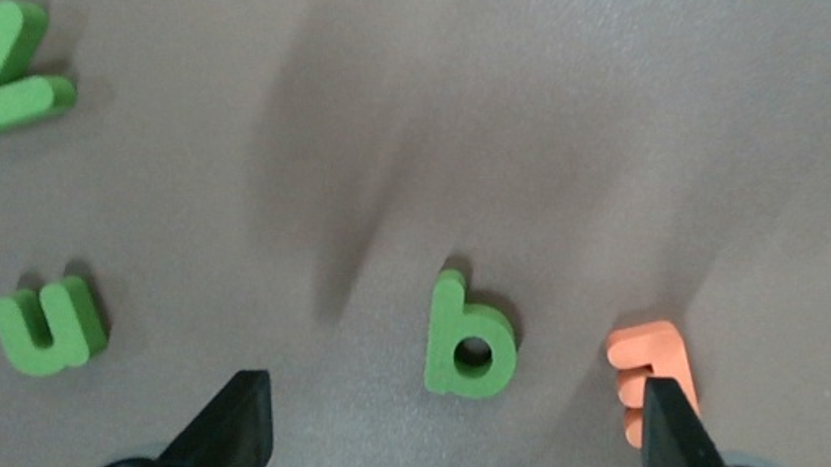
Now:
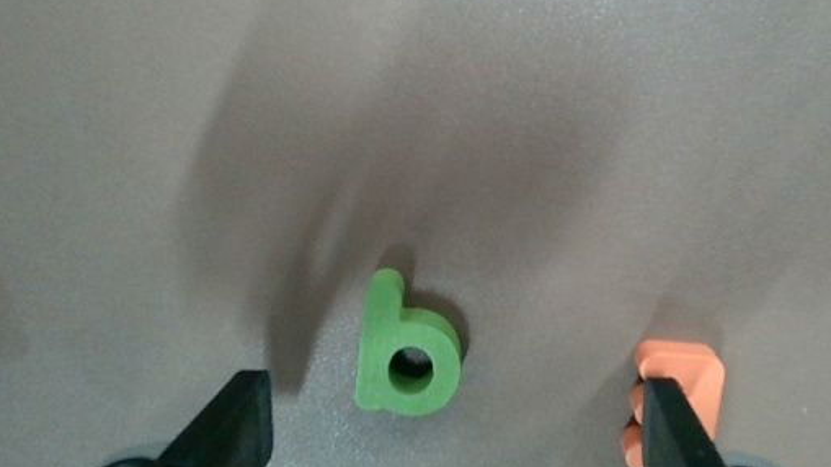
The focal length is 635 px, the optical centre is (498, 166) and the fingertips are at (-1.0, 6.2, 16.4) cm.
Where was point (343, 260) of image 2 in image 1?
[401, 249]
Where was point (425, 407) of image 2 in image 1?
[485, 391]
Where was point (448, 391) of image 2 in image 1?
[505, 377]
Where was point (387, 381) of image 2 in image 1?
[452, 367]
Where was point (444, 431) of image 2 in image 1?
[502, 415]
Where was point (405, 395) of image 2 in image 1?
[468, 380]
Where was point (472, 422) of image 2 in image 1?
[526, 406]
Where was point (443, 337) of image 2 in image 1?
[500, 328]
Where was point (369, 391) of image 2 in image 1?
[437, 376]
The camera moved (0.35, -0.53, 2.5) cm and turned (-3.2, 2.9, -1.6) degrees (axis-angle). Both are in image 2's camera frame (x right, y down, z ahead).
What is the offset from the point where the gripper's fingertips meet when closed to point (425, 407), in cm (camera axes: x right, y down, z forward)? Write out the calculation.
Same point in image 1: (485, 391)
Lens distortion: small
Without the rotation = (485, 391) rotated by (3.2, -2.9, 1.6) degrees = (448, 351)
Parallax in y = 351 - 407 = -56 px
Pixels from centre = 351 - 166 = 185 px
Depth = (focal length * move down - pixels from centre * move ahead) / parallax = (635 * (-0.53) - 185 * 2.5) / (-56) = (-336.55 - 462.5) / (-56) = -799.05 / (-56) = 14.3 cm
Right of the camera = (x - centre x) * depth / focal length = (425 - 498) * 14.3 / 635 = -1.6 cm
Down from the camera = (y - centre y) * depth / focal length = (407 - 166) * 14.3 / 635 = 5.4 cm
From the fingertips = (right, down, depth) - fingertips = (-1.6, 5.4, 14.3) - (-1.0, 6.2, 16.4) = (-0.6, -0.8, -2.1) cm
Between the fingers? yes
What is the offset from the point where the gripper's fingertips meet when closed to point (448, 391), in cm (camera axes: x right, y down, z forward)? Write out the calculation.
Same point in image 1: (505, 377)
Lens distortion: small
Without the rotation = (505, 377) rotated by (3.2, -2.9, 1.6) degrees = (468, 338)
Parallax in y = 338 - 391 = -53 px
Pixels from centre = 338 - 166 = 172 px
Depth = (focal length * move down - pixels from centre * move ahead) / parallax = (635 * (-0.53) - 172 * 2.5) / (-53) = (-336.55 - 430) / (-53) = -766.55 / (-53) = 14.5 cm
Right of the camera = (x - centre x) * depth / focal length = (448 - 498) * 14.5 / 635 = -1.1 cm
Down from the camera = (y - centre y) * depth / focal length = (391 - 166) * 14.5 / 635 = 5.1 cm
From the fingertips = (right, down, depth) - fingertips = (-1.1, 5.1, 14.5) - (-1.0, 6.2, 16.4) = (-0.1, -1.1, -1.9) cm
Between the fingers? maybe
